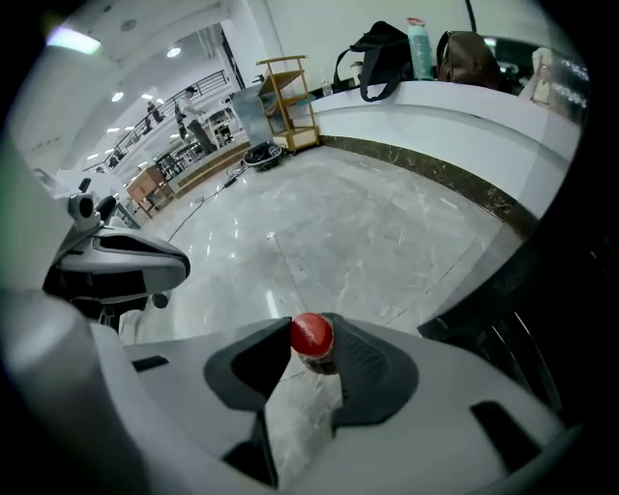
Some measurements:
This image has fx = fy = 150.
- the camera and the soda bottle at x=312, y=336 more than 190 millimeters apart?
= no
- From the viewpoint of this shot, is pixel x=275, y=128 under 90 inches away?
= yes
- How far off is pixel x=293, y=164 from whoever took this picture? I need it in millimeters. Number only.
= 997
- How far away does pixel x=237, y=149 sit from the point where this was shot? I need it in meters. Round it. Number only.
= 2.03
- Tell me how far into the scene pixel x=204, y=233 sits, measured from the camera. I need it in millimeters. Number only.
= 682
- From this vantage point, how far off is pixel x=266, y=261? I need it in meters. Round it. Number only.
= 0.44
